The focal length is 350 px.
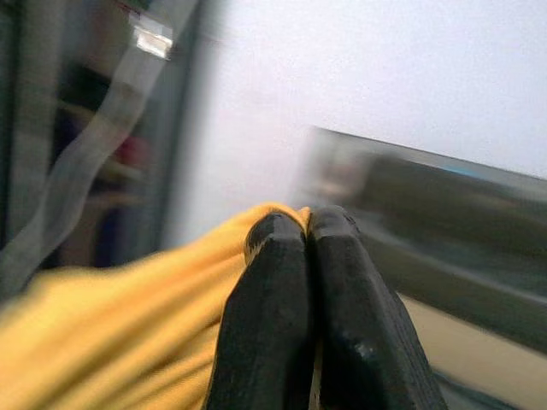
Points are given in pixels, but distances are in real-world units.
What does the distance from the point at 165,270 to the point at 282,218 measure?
0.128ft

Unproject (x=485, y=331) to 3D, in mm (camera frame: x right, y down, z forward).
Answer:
(228, 141, 359)

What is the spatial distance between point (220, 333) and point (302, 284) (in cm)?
1.7

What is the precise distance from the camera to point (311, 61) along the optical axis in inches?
23.06

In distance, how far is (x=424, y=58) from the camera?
0.501 metres

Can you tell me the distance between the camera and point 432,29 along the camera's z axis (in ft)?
1.620

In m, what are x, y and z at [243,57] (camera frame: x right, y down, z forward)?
(-0.054, -0.269, 0.646)

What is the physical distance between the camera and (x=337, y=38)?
56.2 centimetres

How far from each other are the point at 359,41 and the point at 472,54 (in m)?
0.165

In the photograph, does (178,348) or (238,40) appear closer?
(178,348)

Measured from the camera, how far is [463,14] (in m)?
0.474

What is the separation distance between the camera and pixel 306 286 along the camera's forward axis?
0.062m

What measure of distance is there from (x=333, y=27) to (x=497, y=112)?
0.282m

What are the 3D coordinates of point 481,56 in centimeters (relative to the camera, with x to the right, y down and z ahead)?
(29.0, -19.7, 46.6)

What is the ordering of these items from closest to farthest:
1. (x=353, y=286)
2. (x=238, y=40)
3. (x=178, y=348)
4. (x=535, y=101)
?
(x=353, y=286) → (x=178, y=348) → (x=535, y=101) → (x=238, y=40)

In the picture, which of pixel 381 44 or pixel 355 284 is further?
pixel 381 44

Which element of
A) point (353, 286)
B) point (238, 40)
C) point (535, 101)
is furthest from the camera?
point (238, 40)

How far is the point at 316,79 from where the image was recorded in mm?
585

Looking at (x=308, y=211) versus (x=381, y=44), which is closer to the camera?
(x=308, y=211)

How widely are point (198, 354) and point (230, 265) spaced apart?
0.085 ft

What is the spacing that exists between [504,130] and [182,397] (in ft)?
1.715

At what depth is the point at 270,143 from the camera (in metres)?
0.643

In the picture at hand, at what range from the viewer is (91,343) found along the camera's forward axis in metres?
0.088
